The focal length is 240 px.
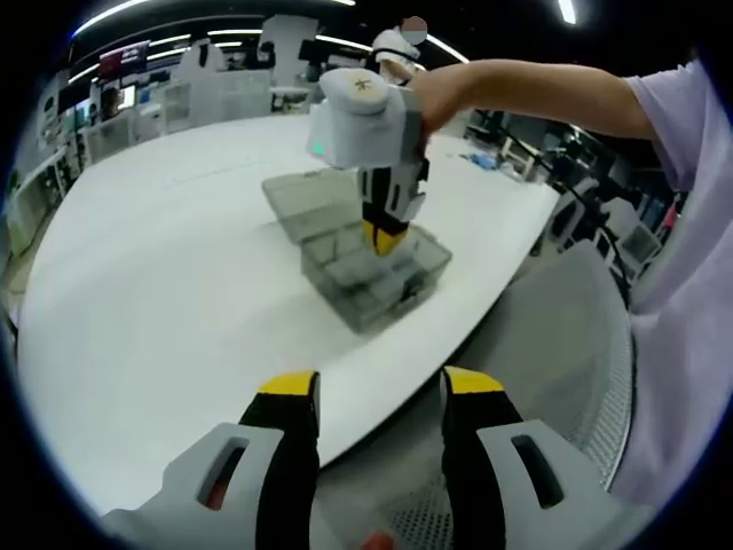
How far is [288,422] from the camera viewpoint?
0.065 m

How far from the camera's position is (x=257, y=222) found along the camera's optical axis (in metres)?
0.345

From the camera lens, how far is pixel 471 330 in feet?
0.949

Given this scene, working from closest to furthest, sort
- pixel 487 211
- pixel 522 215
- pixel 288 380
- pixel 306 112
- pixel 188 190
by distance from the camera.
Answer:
pixel 288 380, pixel 188 190, pixel 487 211, pixel 522 215, pixel 306 112

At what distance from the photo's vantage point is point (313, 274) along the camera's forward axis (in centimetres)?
26.8

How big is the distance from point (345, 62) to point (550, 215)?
481.0cm

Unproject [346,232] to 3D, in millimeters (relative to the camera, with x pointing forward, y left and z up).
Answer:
(311, 38, 44)

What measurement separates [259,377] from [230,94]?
1344 millimetres

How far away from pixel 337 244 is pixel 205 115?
47.07 inches

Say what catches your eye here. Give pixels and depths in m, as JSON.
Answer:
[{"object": "box", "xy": [378, 275], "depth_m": 0.321}, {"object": "table", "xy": [172, 287], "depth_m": 0.222}, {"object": "lid", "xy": [307, 201], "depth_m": 0.320}]

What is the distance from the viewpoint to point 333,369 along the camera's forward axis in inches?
8.47

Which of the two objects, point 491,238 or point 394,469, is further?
point 491,238

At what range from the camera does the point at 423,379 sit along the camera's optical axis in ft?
0.743

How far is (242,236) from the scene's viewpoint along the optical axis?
12.42 inches

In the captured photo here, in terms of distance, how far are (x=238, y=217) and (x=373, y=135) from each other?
298mm

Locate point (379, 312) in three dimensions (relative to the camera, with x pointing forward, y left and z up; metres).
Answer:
(0.251, -0.004, -0.048)

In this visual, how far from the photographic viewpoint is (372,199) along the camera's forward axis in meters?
0.244

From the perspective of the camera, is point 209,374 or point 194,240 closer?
point 209,374
